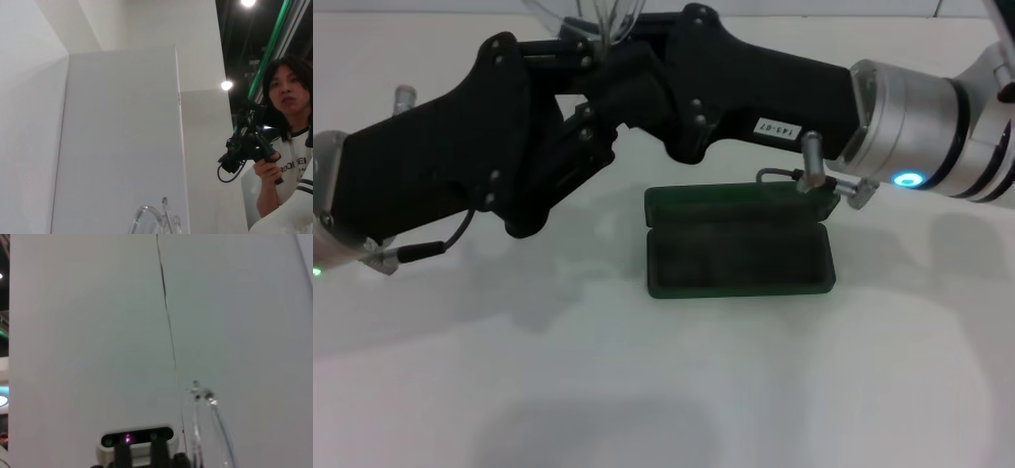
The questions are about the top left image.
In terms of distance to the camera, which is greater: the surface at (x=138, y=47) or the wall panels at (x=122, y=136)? the surface at (x=138, y=47)
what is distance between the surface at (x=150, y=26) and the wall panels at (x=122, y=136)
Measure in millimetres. 1891 millimetres
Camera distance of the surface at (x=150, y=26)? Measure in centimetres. 262.3 centimetres
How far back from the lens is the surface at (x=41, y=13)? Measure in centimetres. 89.7 centimetres
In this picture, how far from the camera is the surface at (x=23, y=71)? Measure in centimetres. 77.2 centimetres
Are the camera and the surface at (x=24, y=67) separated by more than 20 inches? yes
